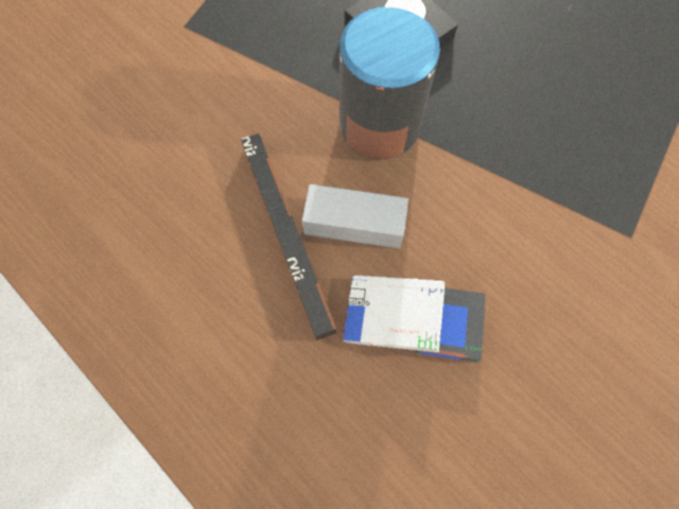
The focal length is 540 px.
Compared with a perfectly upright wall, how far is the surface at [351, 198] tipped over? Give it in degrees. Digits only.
90
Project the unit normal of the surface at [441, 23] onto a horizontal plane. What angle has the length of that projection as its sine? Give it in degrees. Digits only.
0
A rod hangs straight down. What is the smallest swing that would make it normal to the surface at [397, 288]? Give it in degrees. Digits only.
14
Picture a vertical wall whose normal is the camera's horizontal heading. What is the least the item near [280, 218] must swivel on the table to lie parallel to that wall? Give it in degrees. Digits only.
69
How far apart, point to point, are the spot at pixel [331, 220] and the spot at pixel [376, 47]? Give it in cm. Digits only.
13.5
